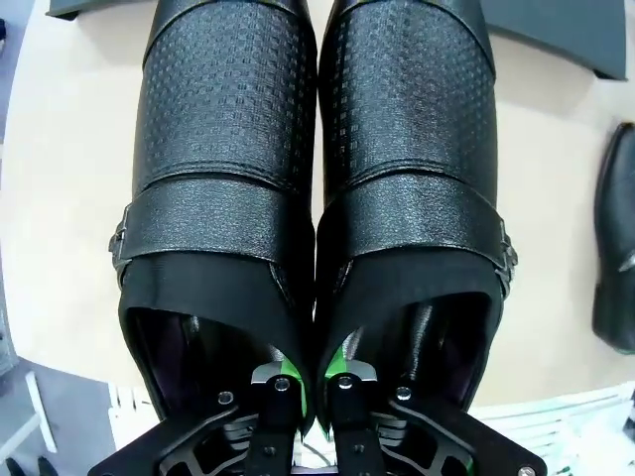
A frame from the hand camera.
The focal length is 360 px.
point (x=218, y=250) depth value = 9.9 centimeters.
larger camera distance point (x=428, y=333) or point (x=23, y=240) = Point (x=23, y=240).
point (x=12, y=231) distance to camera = 31.2 centimeters.
